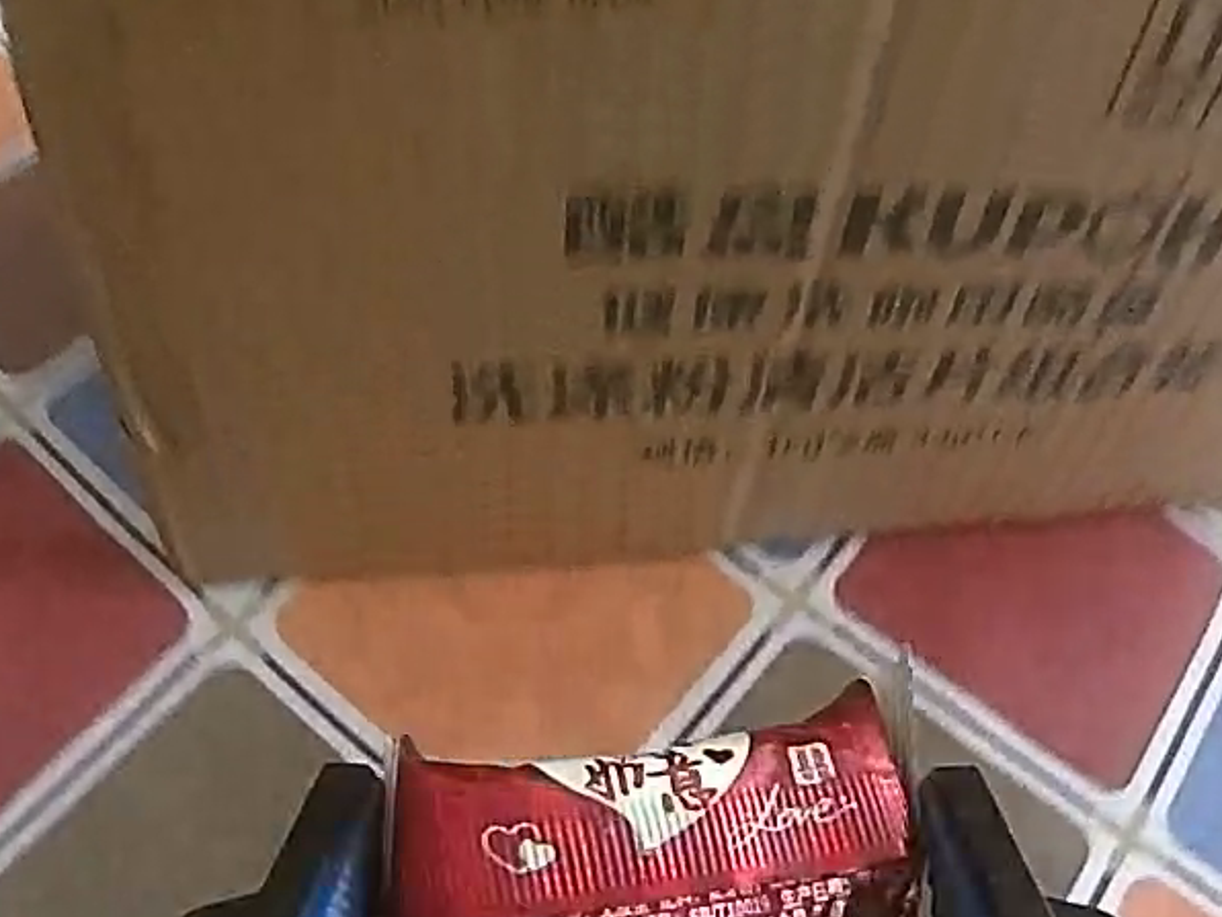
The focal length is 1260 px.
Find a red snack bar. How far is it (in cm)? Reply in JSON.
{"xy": [564, 881], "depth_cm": 10.5}
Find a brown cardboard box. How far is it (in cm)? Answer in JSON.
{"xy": [644, 48], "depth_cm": 13.8}
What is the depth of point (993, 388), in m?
0.204
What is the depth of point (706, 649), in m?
0.225
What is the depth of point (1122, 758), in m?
0.218
